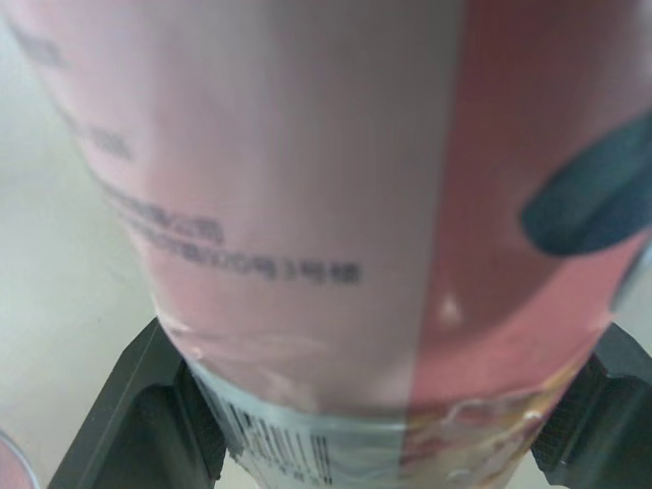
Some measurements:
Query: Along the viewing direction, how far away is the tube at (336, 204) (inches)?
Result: 1.7
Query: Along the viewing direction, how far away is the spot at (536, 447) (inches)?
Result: 2.7
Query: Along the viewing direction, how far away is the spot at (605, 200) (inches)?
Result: 1.9
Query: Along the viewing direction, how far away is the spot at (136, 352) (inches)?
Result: 2.5
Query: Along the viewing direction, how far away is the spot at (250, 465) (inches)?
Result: 2.6
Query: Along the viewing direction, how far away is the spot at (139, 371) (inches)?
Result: 2.4
